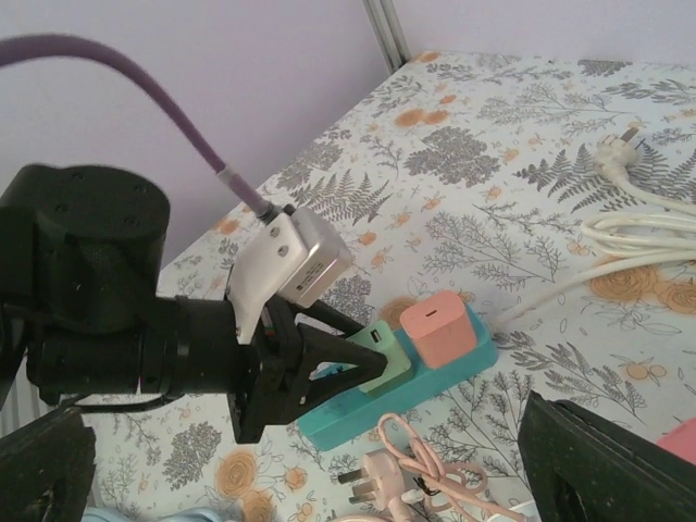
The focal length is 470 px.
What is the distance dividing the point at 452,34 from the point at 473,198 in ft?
1.106

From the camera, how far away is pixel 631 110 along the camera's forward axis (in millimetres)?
485

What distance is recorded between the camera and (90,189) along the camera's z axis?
0.648 feet

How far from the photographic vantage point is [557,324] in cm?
36.4

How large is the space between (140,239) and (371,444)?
0.245 metres

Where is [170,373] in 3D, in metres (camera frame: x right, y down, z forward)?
(-0.097, 0.061, 0.245)

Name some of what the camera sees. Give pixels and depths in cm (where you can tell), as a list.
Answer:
- green plug [382,346]: 31.7 cm
- white cable coil [681,234]
- strip [409,397]: 35.0 cm

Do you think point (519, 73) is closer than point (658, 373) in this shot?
No

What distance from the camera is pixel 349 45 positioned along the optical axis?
29.59 inches

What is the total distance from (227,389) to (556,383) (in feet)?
0.737

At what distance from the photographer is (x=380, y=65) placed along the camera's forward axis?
2.638 feet

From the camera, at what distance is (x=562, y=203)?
43.9 centimetres

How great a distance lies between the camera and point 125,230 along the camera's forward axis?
0.620ft

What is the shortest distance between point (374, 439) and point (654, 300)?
0.224 meters

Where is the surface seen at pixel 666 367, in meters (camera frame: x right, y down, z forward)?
(0.203, 0.068, 0.316)

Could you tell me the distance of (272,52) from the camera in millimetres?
680

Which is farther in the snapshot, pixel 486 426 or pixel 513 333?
pixel 513 333

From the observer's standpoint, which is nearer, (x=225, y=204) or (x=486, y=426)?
(x=486, y=426)
